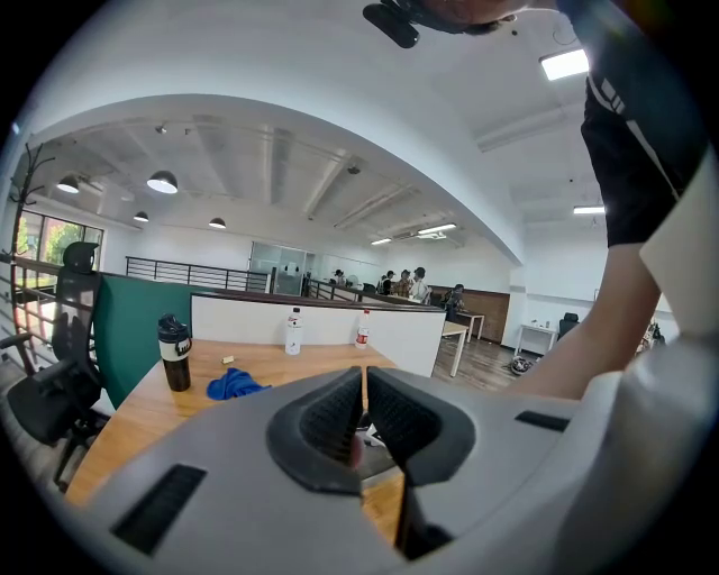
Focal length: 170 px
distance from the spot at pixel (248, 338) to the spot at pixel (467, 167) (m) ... 2.54
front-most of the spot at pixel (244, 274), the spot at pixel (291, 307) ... spot at pixel (291, 307)
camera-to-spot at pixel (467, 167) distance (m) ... 1.53
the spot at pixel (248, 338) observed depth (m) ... 0.71
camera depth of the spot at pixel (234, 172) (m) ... 3.00
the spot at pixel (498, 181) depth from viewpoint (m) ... 1.98
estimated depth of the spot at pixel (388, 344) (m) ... 1.10
